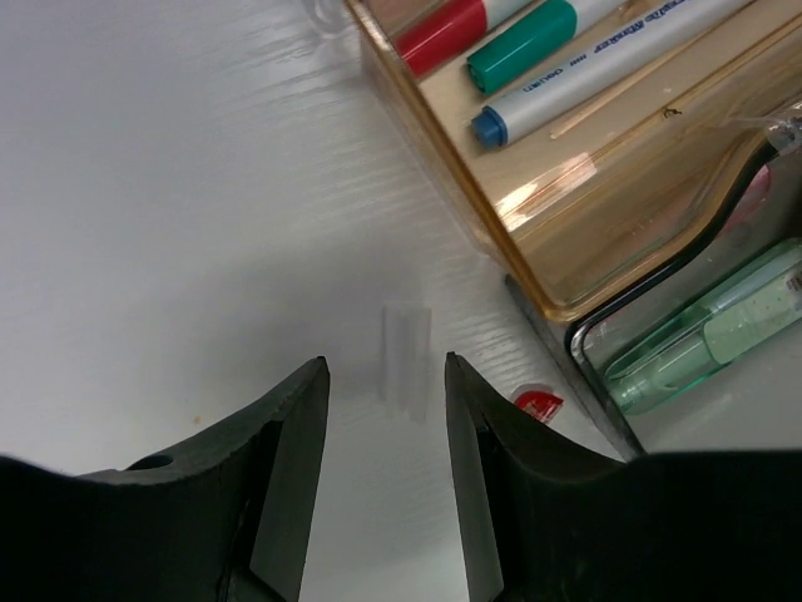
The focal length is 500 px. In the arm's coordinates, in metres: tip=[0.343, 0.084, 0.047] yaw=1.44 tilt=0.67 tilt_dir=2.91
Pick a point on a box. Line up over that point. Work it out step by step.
Box: pixel (501, 240)
Where the gripper would land: (383, 347)
Gap right in the image ≈ 0.022 m
Gap up in the image ≈ 0.041 m
Image right, in the arm's axes = (cos(yaw), sin(yaw)) = (cos(1.44), sin(1.44)) = (0.130, 0.991)
Image up, in the arm's axes = (-sin(yaw), cos(yaw)) = (-0.991, 0.130)
Move = gap right × image right + gap up × image up = 0.022 × (0.130, 0.991) + 0.041 × (-0.991, 0.130) = (-0.038, 0.027) m
Target = tip + move = (0.343, 0.084) + (-0.038, 0.027) = (0.305, 0.111) m
Length of the move = √((-0.038)² + 0.027²) = 0.047 m
Lined up already (within 0.02 m)? 0.047 ≥ 0.02, so no
